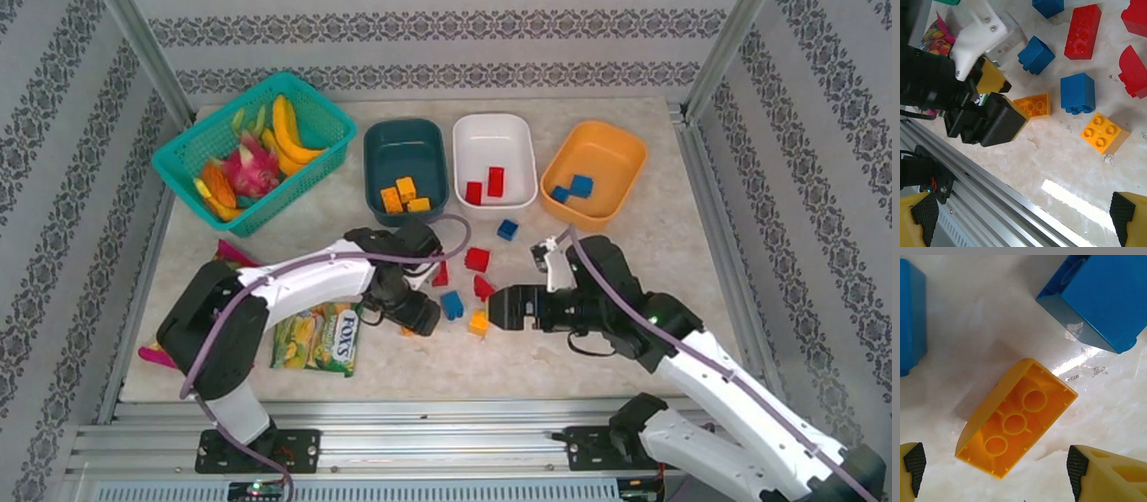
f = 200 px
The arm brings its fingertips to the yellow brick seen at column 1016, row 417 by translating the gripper 0.01 m right, 0.01 m up and 0.02 m forward.
